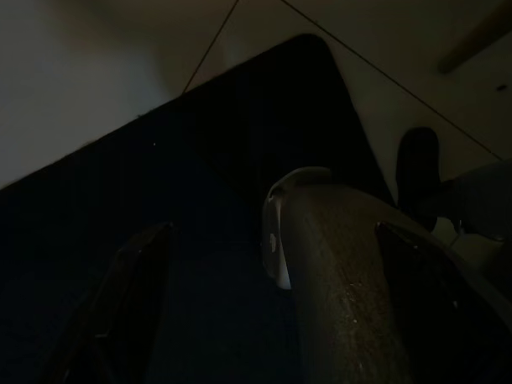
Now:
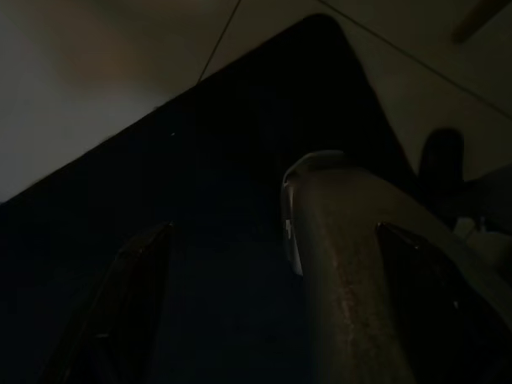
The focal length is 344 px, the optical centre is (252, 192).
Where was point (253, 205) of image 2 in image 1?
[231, 218]
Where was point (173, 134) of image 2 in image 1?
[155, 142]
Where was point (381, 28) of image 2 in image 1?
[369, 53]
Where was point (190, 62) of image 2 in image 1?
[175, 73]
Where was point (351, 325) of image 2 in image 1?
on the gripper
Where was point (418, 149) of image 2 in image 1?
[397, 175]
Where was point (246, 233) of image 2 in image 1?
[222, 245]
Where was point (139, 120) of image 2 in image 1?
[121, 127]
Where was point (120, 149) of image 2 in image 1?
[100, 154]
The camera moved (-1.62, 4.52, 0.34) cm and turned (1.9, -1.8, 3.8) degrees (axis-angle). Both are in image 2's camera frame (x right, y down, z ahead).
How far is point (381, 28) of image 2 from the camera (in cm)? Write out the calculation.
In image 1: (369, 53)
Lens distortion: small
Without the rotation = (369, 53) rotated by (-1.9, 1.8, -3.8) degrees = (370, 57)
Parallax in y = 57 - 28 = 29 px
Pixels from centre = 57 - 192 = -135 px
Depth = (focal length × move down - pixels from centre × move ahead) / parallax = (344 × 4.52 - (-135) × 0.34) / 29 = (1554.88 - (-45.9)) / 29 = 1600.78 / 29 = 55.2 cm
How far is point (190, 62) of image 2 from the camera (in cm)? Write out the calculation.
In image 1: (175, 73)
Lens distortion: small
Without the rotation = (175, 73) rotated by (-1.9, 1.8, -3.8) degrees = (180, 91)
Parallax in y = 91 - 62 = 29 px
Pixels from centre = 91 - 192 = -101 px
Depth = (focal length × move down - pixels from centre × move ahead) / parallax = (344 × 4.52 - (-101) × 0.34) / 29 = (1554.88 - (-34.34)) / 29 = 1589.22 / 29 = 54.8 cm
